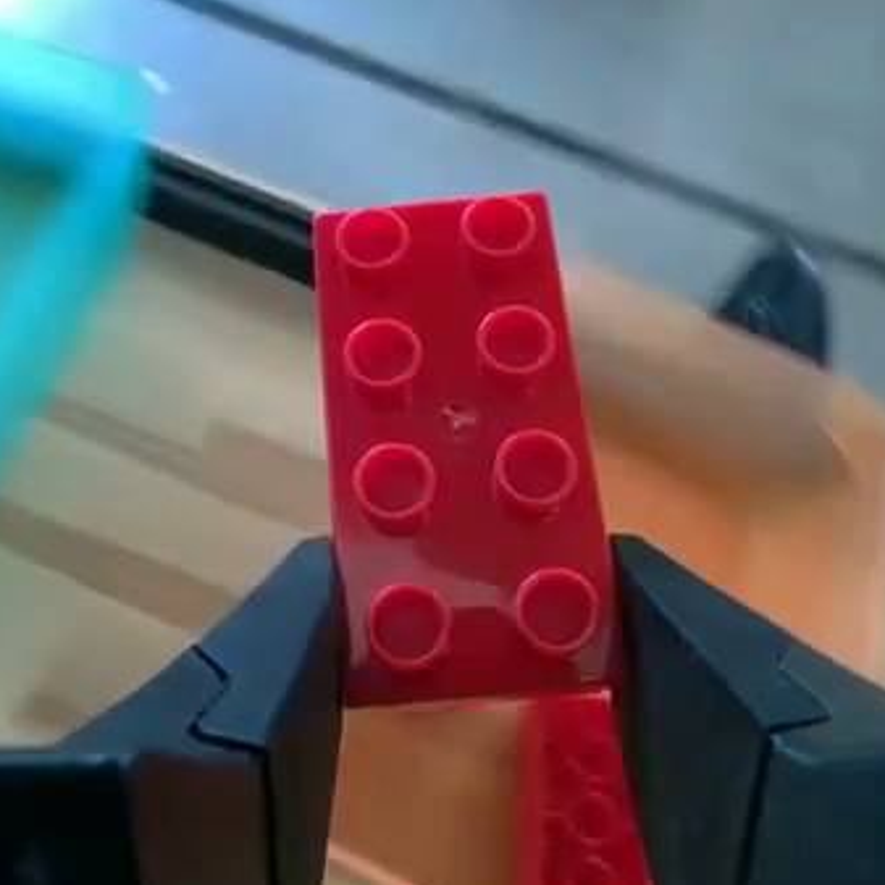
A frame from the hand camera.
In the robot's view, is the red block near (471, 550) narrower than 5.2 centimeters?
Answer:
yes
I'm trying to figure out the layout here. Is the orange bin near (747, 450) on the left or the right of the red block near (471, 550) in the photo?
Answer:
right
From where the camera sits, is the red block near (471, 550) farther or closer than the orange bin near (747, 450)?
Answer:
closer
